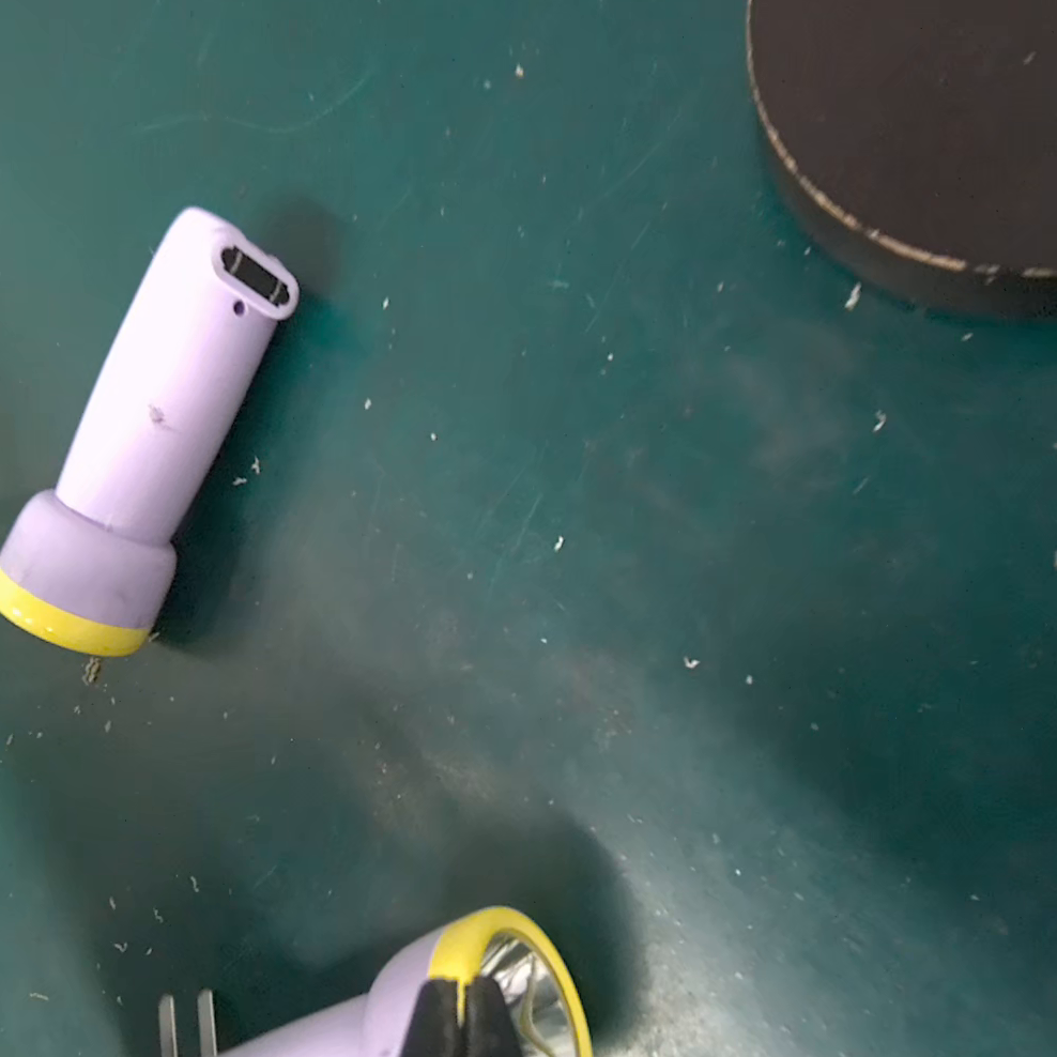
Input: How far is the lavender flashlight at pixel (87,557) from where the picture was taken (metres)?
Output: 0.204 m
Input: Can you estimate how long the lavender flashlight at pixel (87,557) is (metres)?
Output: 0.118 m
